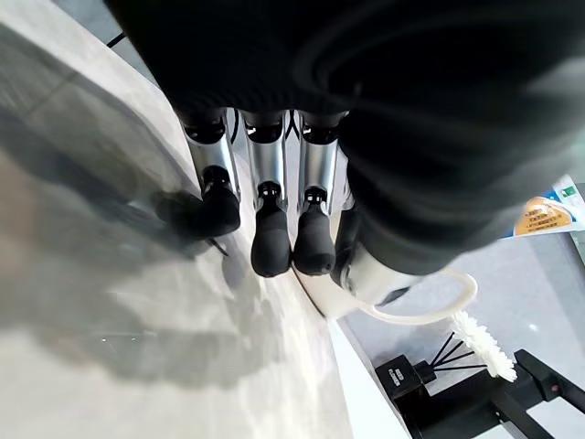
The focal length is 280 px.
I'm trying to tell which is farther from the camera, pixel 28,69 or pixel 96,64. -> pixel 96,64
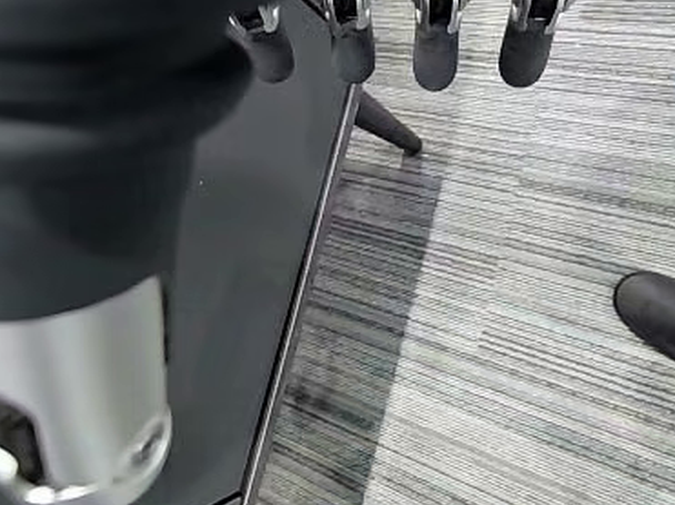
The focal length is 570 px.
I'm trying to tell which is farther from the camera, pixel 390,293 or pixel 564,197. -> pixel 390,293
